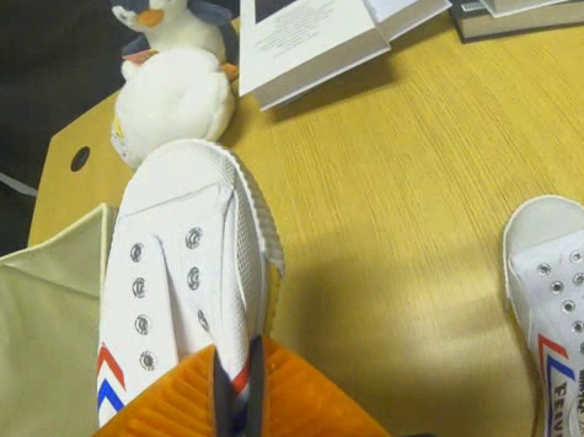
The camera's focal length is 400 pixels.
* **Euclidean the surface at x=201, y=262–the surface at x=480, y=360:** 25.1 cm
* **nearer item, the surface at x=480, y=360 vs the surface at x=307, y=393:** the surface at x=307, y=393
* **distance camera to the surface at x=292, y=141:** 44.4 cm
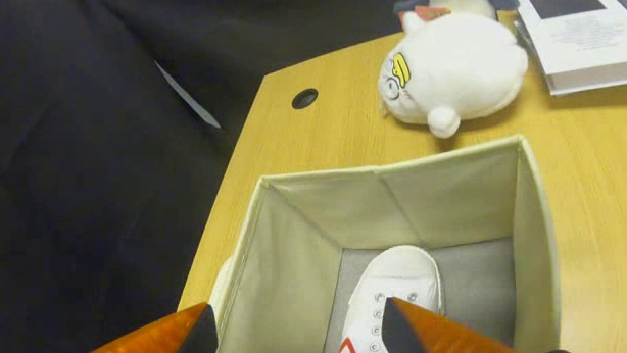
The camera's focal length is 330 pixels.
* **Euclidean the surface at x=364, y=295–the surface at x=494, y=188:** 15.8 cm
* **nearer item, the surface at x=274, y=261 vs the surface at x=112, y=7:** the surface at x=274, y=261
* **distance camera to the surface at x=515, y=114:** 36.5 cm
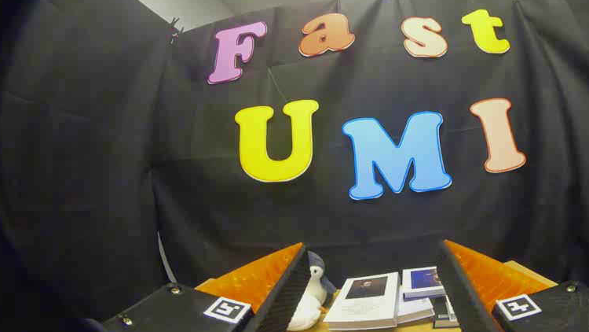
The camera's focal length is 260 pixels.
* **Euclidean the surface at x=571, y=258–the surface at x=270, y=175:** 115.9 cm
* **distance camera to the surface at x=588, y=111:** 38.2 cm
